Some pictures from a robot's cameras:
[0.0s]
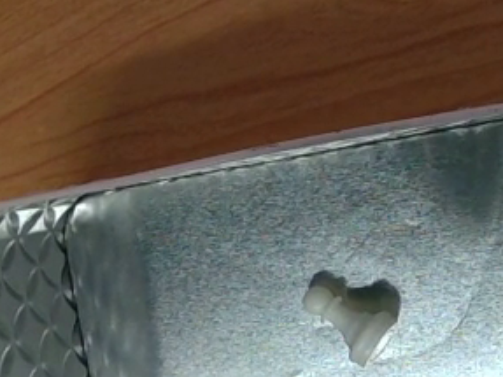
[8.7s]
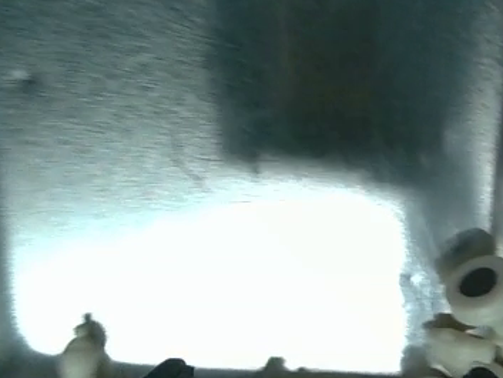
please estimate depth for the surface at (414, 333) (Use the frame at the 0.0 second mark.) 0.180 metres
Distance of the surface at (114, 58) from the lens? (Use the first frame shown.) 0.203 metres
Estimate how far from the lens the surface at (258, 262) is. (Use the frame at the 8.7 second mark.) 0.153 metres
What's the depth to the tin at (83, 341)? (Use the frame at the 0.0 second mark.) 0.206 metres
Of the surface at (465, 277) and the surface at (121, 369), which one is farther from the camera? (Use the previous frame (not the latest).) the surface at (121, 369)
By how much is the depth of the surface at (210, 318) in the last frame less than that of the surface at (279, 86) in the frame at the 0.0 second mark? 0.032 metres
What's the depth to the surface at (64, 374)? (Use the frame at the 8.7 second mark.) 0.157 metres
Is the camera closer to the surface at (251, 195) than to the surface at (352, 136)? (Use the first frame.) nope
